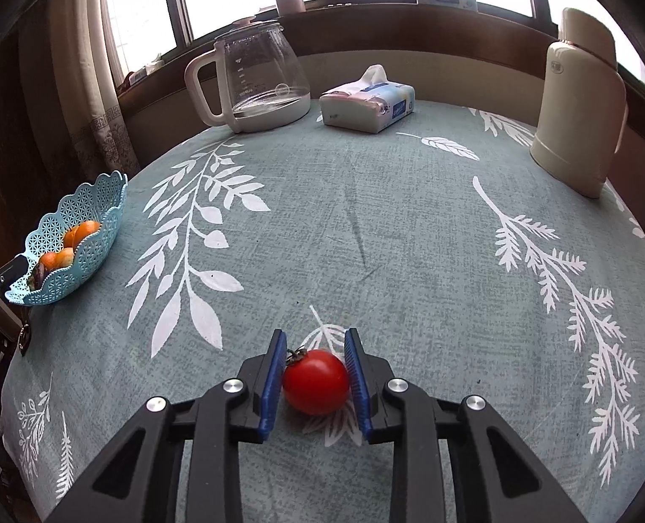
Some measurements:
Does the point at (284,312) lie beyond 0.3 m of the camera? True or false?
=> false
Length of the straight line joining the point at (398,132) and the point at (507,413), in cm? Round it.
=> 32
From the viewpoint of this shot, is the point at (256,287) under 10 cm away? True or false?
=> false
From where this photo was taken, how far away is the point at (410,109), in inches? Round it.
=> 13
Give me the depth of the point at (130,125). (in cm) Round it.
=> 73
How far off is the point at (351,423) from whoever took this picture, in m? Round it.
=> 0.10
